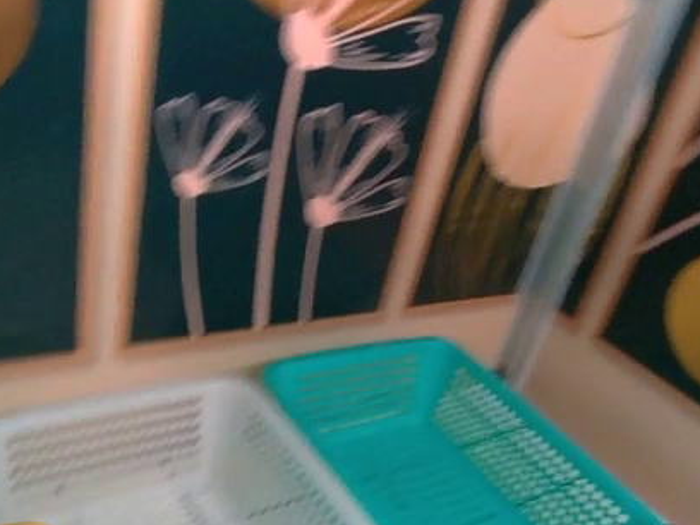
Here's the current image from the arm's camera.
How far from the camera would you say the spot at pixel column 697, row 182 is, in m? It's about 0.792m away.
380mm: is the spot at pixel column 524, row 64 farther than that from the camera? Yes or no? yes
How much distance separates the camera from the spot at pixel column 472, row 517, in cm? Close to 68.9cm.
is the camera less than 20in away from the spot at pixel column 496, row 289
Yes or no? no
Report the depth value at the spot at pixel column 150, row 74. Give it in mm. I'd estimate 543mm.
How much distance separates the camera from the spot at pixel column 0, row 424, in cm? Approximately 52.9cm.
